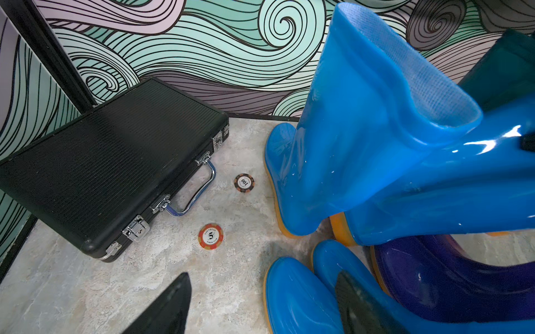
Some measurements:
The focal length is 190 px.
Q: From the middle of the image, which direction, right or left, should a sideways sweep go so that it meets the black latched case seen at (92, 177) on its way to the border?
(A) left
(B) right
A: (A)
Q: With pixel x increasing to the right, is the image centre's x minus the black latched case seen at (92, 177)'s x-coordinate negative or positive?
(A) negative
(B) positive
A: (B)
